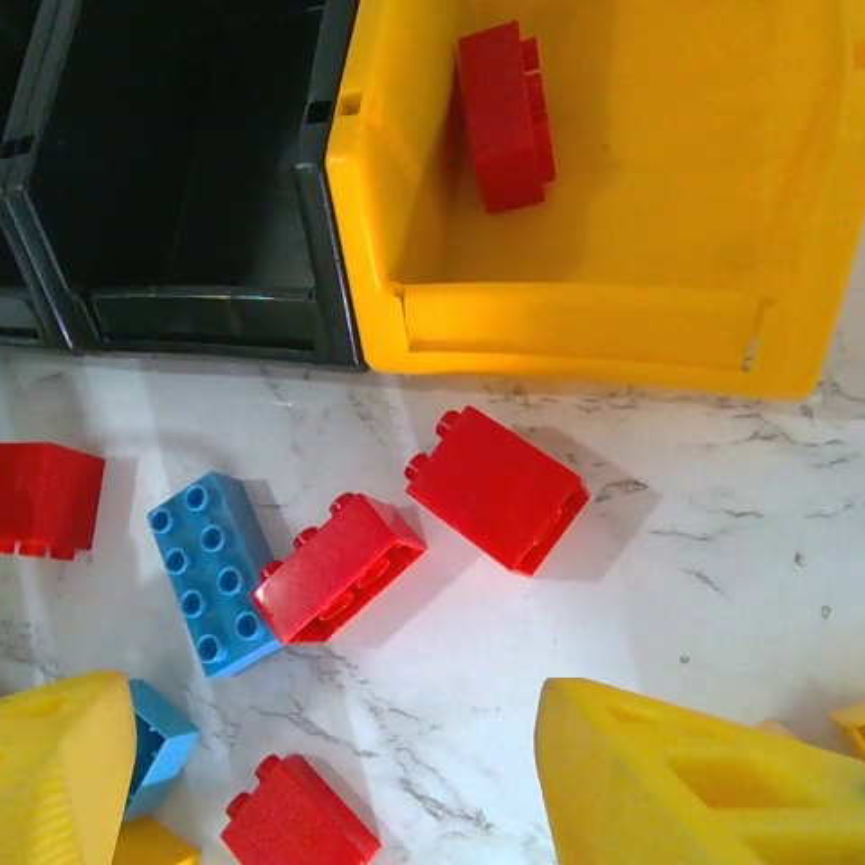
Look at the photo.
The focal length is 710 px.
Query: Right or left: which direction should I push the yellow bin located at (725, 127) to widen its gap from the photo's centre line?
Result: Right
Query: If the yellow bin located at (725, 127) swapped spots with whatever lies at the centre of the frame, would the yellow bin located at (725, 127) head left or right?
Result: Left
